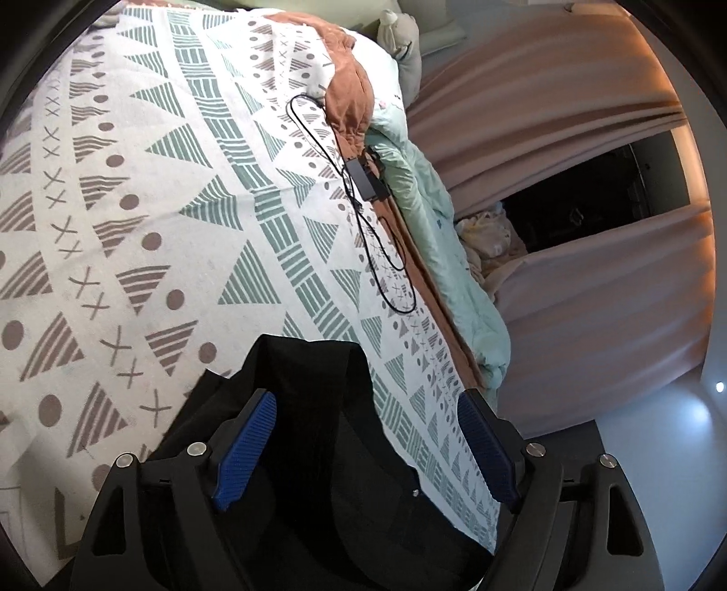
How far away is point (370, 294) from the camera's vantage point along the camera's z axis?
1.402 feet

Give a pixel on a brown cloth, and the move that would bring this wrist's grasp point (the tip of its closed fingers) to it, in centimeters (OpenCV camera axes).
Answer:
(350, 96), offset (-3.1, -51.9, 35.1)

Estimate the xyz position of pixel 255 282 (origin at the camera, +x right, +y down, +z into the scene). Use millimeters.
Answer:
(-95, -28, 230)

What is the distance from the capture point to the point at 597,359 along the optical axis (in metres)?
1.220

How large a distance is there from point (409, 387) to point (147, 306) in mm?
387

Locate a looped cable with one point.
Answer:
(356, 204)

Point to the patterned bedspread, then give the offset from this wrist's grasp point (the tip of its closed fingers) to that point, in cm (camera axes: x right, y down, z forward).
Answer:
(150, 191), offset (-15.8, -12.6, 1.7)

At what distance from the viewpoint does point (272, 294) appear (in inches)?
9.75

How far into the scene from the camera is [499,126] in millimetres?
942

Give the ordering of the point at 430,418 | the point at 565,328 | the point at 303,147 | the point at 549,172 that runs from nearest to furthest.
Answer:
1. the point at 303,147
2. the point at 430,418
3. the point at 549,172
4. the point at 565,328

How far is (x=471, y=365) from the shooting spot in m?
0.877

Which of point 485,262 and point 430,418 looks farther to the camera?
point 485,262

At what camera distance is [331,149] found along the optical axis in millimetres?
433

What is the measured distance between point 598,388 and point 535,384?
1.581 feet

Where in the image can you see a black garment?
(318, 437)

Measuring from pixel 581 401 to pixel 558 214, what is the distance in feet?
3.918

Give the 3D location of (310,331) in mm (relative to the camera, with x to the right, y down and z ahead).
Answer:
(-55, 17, 283)

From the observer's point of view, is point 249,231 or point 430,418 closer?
point 249,231

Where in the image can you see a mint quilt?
(436, 218)

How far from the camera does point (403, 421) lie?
388 mm

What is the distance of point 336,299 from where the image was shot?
0.338m

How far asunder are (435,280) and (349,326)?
539mm
